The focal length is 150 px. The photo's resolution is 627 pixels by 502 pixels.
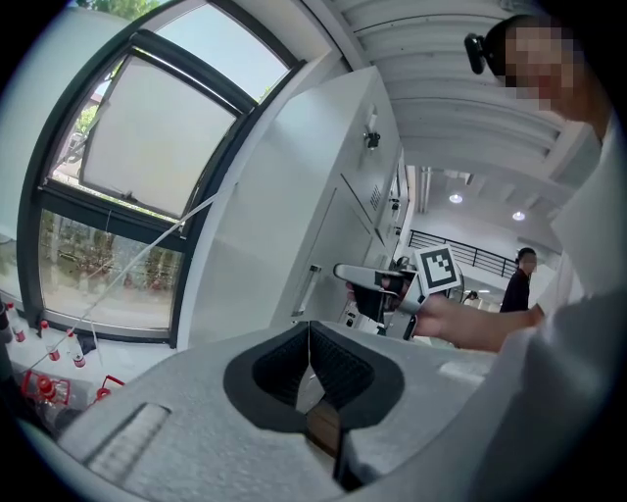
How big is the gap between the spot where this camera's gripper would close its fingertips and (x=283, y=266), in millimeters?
147

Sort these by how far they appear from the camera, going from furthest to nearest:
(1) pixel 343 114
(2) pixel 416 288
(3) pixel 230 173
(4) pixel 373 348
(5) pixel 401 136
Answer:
(5) pixel 401 136, (3) pixel 230 173, (1) pixel 343 114, (2) pixel 416 288, (4) pixel 373 348

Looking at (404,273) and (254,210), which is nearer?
(404,273)

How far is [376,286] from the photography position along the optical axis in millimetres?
208

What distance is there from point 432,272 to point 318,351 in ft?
0.630

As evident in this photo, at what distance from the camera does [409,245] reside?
5.423 metres

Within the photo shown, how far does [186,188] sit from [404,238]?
637.6 centimetres

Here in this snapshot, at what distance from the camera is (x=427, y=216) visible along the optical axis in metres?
5.061

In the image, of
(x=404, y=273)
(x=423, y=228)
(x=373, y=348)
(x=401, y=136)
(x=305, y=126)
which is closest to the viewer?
(x=373, y=348)

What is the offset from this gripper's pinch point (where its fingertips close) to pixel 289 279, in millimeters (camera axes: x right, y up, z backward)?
(-45, 4, -126)

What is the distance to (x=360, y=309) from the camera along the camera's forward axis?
0.263m

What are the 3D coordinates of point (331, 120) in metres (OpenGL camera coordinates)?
(0.045, 0.299, -0.276)

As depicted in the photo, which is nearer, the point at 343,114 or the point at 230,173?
the point at 343,114

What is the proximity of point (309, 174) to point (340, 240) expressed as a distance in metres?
0.155

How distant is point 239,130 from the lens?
63.2 cm

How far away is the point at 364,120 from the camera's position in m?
0.273

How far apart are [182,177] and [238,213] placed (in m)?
0.595

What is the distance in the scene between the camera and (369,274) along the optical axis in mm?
214

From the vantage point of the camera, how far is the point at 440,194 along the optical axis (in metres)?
4.641

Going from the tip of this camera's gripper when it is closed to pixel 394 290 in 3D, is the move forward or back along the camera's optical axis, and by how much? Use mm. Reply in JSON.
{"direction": "forward", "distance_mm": 94}

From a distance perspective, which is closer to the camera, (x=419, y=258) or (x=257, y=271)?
(x=419, y=258)

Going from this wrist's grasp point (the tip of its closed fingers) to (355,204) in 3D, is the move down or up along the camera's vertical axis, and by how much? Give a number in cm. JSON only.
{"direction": "up", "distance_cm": 16.1}

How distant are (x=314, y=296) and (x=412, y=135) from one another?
2118 millimetres

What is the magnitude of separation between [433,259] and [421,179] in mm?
5706

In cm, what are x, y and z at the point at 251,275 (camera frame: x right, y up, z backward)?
(-12.6, -5.3, -29.1)

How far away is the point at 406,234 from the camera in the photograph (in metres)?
5.316

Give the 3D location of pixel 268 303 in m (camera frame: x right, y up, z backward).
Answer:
(-0.075, -0.094, -0.242)
